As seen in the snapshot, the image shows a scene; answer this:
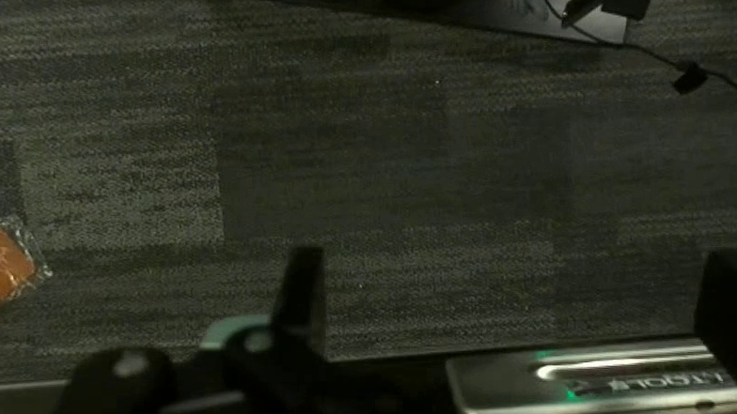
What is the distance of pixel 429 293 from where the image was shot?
1.16m

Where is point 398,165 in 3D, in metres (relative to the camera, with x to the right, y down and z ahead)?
(0.050, -0.069, 1.158)

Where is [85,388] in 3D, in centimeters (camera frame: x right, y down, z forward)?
(-4.1, 2.6, 10.0)

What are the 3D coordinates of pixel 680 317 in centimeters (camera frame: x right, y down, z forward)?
(52.8, 18.8, 114.7)

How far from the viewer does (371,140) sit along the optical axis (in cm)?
115.9

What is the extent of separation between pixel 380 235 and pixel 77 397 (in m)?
1.07

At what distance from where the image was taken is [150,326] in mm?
1183

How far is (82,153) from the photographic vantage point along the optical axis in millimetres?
1179

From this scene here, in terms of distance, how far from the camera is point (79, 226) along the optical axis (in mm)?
1183

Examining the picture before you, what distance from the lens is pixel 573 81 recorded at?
3.742ft

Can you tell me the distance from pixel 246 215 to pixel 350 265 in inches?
7.62

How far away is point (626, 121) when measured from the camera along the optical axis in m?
1.14

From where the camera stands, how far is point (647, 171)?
1.14 metres

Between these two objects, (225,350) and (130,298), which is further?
(130,298)

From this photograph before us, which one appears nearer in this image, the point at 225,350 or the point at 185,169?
the point at 225,350

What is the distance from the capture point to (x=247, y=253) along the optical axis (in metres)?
1.17

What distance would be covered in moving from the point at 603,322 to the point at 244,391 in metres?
1.14

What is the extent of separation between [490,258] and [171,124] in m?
0.58

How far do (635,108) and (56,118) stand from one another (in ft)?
3.16

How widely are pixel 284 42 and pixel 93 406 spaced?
1.11 m
